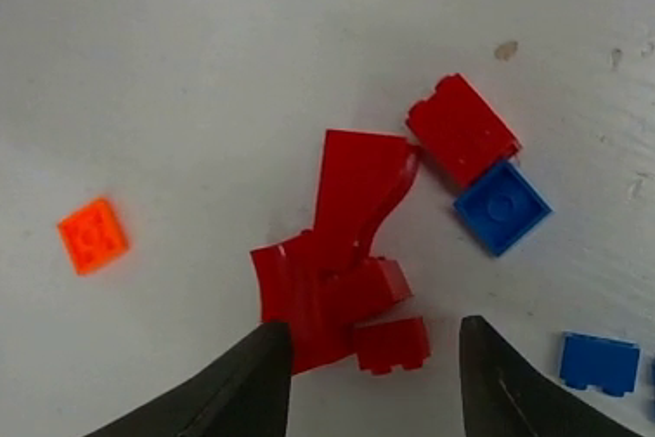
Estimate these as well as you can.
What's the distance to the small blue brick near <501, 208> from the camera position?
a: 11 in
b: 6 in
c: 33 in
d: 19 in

b

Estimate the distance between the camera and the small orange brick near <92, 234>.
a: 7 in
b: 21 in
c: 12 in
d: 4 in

a

